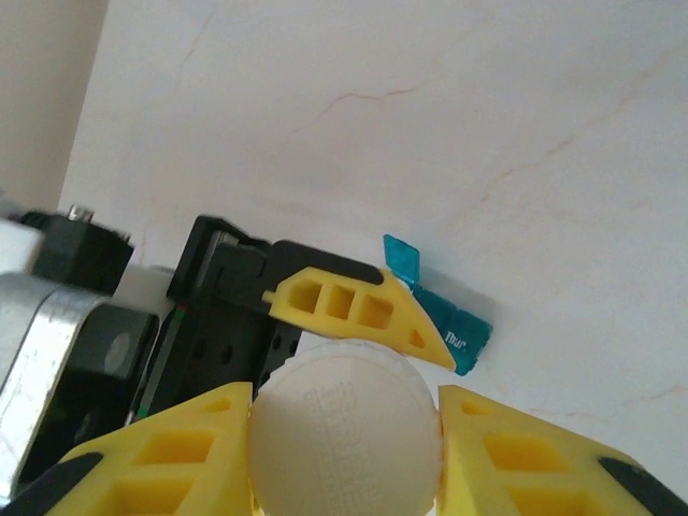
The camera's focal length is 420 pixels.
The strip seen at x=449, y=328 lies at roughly 28.8 cm from the camera.
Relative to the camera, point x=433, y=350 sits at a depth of 13.5 cm.
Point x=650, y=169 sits 26.0 cm from the camera.
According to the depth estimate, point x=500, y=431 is 7.1 cm from the camera.
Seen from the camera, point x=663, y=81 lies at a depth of 26.1 cm.
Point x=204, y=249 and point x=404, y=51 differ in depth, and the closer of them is point x=204, y=249.
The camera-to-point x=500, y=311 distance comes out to 29.4 cm.
